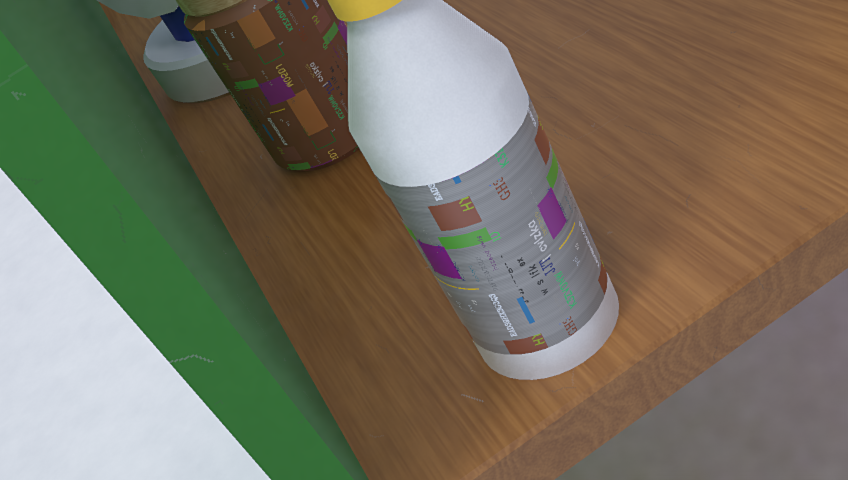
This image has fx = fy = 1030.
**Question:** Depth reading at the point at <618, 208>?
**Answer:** 441mm

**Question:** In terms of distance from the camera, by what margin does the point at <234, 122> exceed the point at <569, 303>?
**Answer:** 293mm

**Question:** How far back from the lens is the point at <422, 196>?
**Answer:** 336mm

